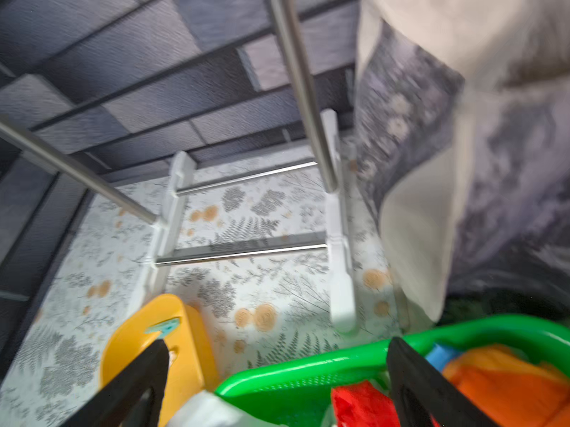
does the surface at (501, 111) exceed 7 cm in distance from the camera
Yes
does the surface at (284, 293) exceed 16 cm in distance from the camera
Yes
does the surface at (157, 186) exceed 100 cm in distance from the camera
No
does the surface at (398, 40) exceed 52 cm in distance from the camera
No
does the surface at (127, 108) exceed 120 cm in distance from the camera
No
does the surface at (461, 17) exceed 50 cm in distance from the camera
No
